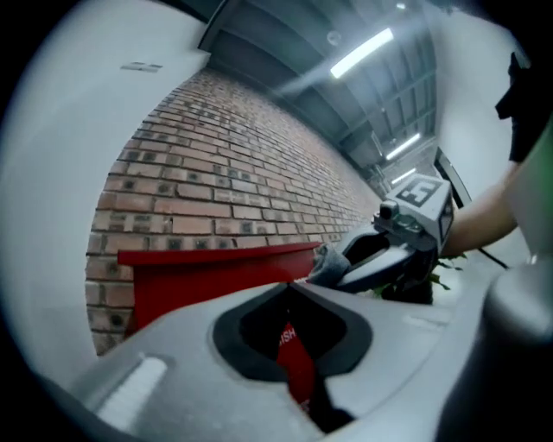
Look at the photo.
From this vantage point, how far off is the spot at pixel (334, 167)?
The camera is separated from the spot at pixel (334, 167) by 1.57 m.
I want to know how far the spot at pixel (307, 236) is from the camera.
The estimated depth of the spot at pixel (307, 236) from the camera is 0.63 m.
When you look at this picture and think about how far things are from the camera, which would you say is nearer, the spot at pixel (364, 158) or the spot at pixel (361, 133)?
Of the spot at pixel (364, 158) and the spot at pixel (361, 133), the camera is closer to the spot at pixel (361, 133).
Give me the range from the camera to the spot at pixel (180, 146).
Relative to the camera, the spot at pixel (180, 146) sits at a depth of 0.39 m.
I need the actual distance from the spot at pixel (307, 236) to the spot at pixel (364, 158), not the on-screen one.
The direct distance between the spot at pixel (307, 236) and the spot at pixel (364, 158) works out to 3.24 m.
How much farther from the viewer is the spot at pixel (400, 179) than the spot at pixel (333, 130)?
The spot at pixel (400, 179) sits deeper in the scene than the spot at pixel (333, 130), by 0.97 m.
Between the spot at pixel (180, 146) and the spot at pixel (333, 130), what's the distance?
The spot at pixel (333, 130) lies at a distance from the spot at pixel (180, 146) of about 2.75 m.
